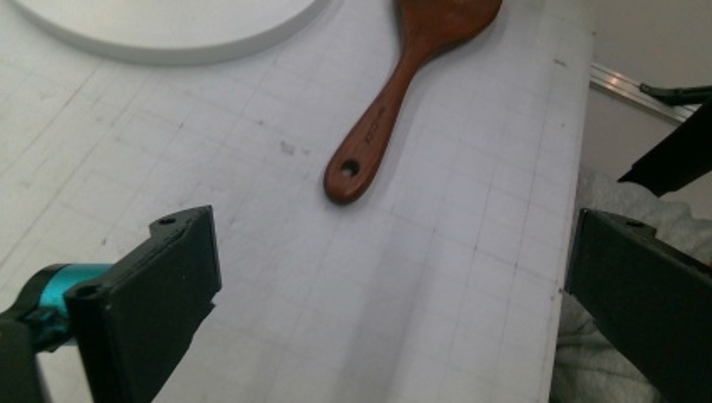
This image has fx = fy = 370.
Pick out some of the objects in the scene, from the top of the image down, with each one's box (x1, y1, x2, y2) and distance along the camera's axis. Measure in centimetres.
- brown wooden spatula: [324, 0, 502, 205]; 22.2 cm
- white round plate: [13, 0, 326, 64]; 19.4 cm
- gray cloth: [551, 166, 712, 403]; 27.2 cm

